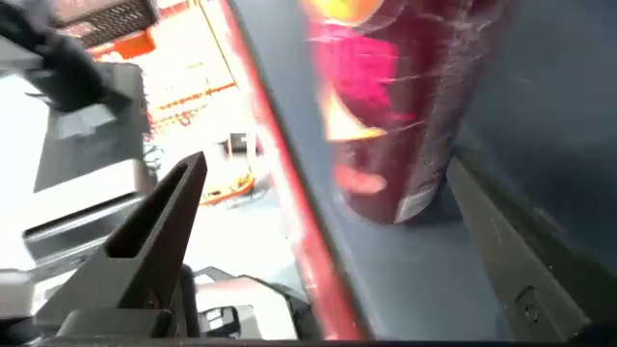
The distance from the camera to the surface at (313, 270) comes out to 21.7 centimeters.
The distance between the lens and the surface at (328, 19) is 9.3 centimeters.
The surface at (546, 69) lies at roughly 25.0 centimeters from the camera.
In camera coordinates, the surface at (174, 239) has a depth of 9.3 centimeters.
